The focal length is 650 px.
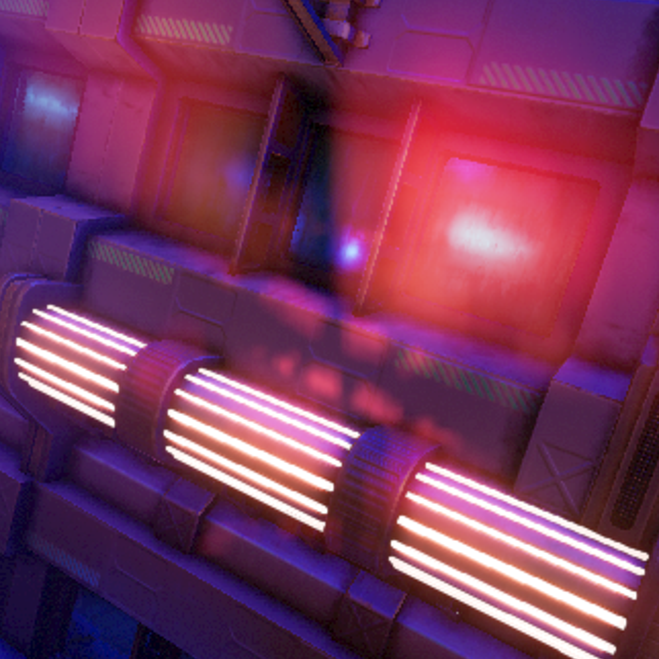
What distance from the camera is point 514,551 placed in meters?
3.59

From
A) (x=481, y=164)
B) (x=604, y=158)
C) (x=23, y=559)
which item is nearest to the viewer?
(x=604, y=158)

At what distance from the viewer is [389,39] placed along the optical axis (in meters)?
4.58

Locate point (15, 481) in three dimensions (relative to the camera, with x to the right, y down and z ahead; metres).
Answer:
(-2.90, 1.42, 6.04)

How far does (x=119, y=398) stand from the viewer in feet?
15.7

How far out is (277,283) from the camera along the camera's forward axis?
17.4ft

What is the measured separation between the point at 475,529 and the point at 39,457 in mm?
4278

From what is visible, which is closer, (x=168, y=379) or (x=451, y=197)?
(x=168, y=379)

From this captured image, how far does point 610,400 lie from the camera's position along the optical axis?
3.75 meters

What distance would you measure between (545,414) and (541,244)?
1436 mm

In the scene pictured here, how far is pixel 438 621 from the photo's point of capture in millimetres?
4721

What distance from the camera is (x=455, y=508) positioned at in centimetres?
377

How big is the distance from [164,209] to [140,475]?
2.50m

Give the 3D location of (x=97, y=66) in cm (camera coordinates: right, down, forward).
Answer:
(-215, -242, 627)

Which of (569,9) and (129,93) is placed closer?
(569,9)

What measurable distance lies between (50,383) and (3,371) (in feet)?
1.47

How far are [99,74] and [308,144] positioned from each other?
233 cm

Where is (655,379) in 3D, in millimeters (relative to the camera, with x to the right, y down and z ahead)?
(1763, 279, 3488)

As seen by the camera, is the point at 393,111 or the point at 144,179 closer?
the point at 393,111

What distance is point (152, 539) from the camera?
5.65 meters

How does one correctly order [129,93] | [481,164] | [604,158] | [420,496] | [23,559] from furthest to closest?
[23,559], [129,93], [481,164], [604,158], [420,496]

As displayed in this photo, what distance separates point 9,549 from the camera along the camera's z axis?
6.12 metres

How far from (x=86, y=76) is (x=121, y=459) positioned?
3.75m
